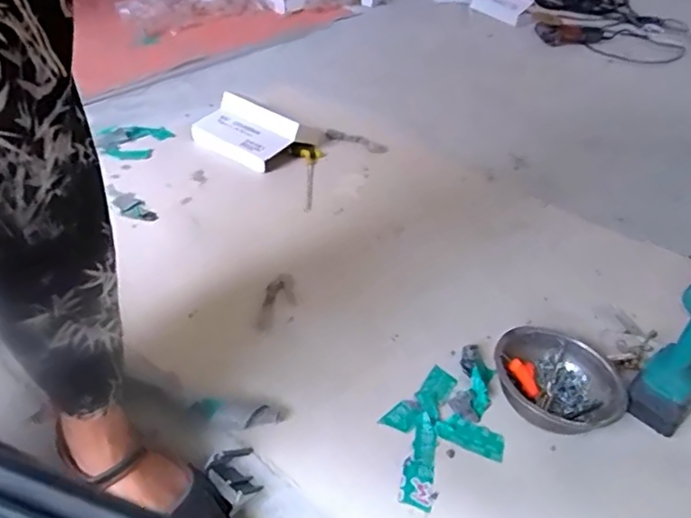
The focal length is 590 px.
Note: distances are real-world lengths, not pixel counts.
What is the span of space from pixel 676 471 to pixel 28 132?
2.811ft

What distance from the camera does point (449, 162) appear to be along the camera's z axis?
50.47 inches

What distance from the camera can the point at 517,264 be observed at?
1.126m

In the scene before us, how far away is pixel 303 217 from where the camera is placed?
3.756 ft

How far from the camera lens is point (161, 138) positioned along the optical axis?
52.78 inches

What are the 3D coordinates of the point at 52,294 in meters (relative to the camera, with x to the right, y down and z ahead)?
(-0.263, 0.032, 0.545)

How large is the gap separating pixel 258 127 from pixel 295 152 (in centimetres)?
9.8

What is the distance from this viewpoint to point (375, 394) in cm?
95.3

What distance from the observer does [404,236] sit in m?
1.225

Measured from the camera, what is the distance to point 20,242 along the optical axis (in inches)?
19.61

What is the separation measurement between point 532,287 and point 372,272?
0.968 ft

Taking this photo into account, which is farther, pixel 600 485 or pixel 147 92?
pixel 147 92

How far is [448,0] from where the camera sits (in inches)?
89.83

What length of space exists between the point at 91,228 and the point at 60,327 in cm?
10.3

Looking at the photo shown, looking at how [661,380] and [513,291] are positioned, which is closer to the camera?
[661,380]

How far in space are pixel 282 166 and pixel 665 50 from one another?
5.198ft

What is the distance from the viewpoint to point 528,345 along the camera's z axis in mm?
893

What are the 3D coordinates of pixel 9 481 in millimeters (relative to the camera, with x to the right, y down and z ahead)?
(-120, 80, 218)

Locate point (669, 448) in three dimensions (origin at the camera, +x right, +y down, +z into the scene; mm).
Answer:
(453, 266, 812)

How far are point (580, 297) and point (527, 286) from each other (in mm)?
97

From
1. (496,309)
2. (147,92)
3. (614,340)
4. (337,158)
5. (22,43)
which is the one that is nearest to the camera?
(22,43)

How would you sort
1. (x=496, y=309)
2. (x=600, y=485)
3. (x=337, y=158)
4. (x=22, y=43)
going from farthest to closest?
(x=337, y=158) > (x=496, y=309) > (x=600, y=485) > (x=22, y=43)

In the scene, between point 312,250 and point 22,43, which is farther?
point 312,250
